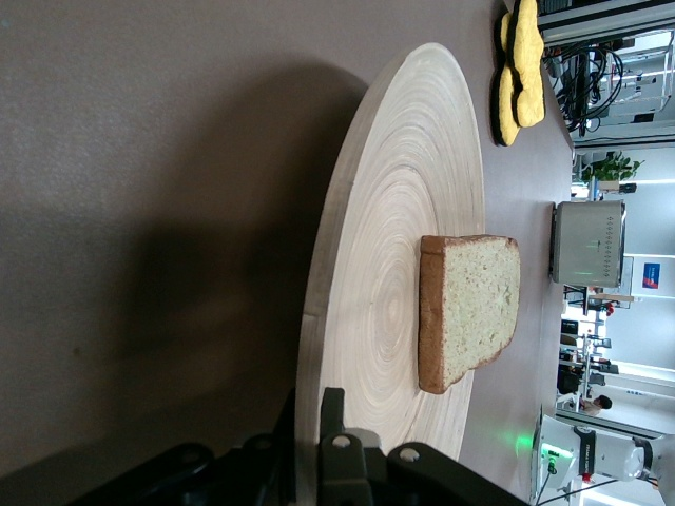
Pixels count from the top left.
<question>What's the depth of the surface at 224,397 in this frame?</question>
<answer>Estimated at 166 mm.</answer>
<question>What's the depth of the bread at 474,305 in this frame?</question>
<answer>Estimated at 315 mm.</answer>
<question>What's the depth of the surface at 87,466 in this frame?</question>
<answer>Estimated at 122 mm.</answer>
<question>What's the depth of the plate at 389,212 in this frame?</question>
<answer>Estimated at 244 mm.</answer>
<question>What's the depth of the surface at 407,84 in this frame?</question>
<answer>Estimated at 205 mm.</answer>
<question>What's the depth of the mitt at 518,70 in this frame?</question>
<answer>Estimated at 525 mm.</answer>
